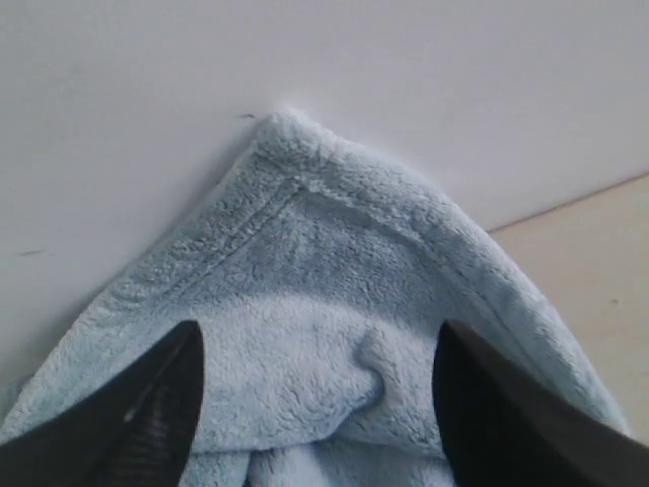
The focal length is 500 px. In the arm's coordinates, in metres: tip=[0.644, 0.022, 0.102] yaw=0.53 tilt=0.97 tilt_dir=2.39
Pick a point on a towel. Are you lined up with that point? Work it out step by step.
Towel: at (320, 268)
Where the gripper would land if it went straight down: (405, 419)
Gap right in the picture ≈ -0.027 m
Gap up in the picture ≈ 0.059 m
Picture right, in the arm's axes = (cos(yaw), sin(yaw)) = (cos(0.53), sin(0.53)) = (0.863, 0.506)
Picture up, in the arm's axes = (-sin(yaw), cos(yaw)) = (-0.506, 0.863)
Move = gap right × picture right + gap up × picture up = -0.027 × (0.863, 0.506) + 0.059 × (-0.506, 0.863) = (-0.053, 0.037) m
New position = tip + move = (0.644, 0.022) + (-0.053, 0.037) = (0.591, 0.059) m
Length of the move = √((-0.053)² + 0.037²) = 0.065 m
Lined up (within 0.02 m)? 0.065 ≥ 0.02, so no
